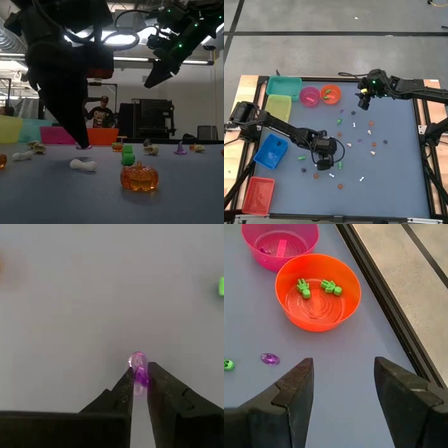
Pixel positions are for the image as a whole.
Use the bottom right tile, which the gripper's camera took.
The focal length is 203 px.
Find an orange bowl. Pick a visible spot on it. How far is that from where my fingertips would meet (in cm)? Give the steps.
Where the fingertips would meet: at (343, 369), depth ≈ 10.9 cm
Orange bowl: at (319, 289), depth ≈ 32.5 cm
Forward = object depth - fingertip depth = 32.5 - 10.9 = 21.6 cm
Right of the fingertips ≈ -1.8 cm
Down from the fingertips ≈ -9.1 cm
Total distance = √(forward² + right² + down²) = √(21.6² + (-1.8)² + (-9.1)²) = 23.5 cm
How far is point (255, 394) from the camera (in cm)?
25.0
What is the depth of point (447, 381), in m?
1.219
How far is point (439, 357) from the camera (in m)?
1.277
